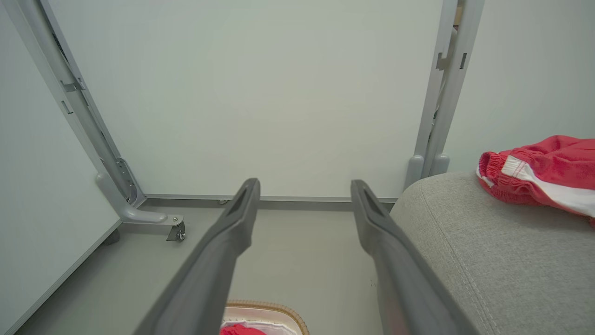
Depth-wise, of the spot at pixel [501, 244] and the spot at pixel [287, 66], the nearer is the spot at pixel [501, 244].
Depth-wise, of the spot at pixel [179, 238] and the spot at pixel [226, 111], the nearer is the spot at pixel [226, 111].
The depth at the spot at pixel [246, 58] is 58.1 cm.
In camera coordinates, the spot at pixel [64, 318] has a depth of 57.8 cm.
The camera sees the spot at pixel [245, 81] at a depth of 61.3 cm.
Going straight from the spot at pixel [64, 318] to the spot at pixel [245, 81] covers 82.0 cm.
Measured point to point, the spot at pixel [287, 66] and the spot at pixel [179, 238] are 65.2 cm apart.
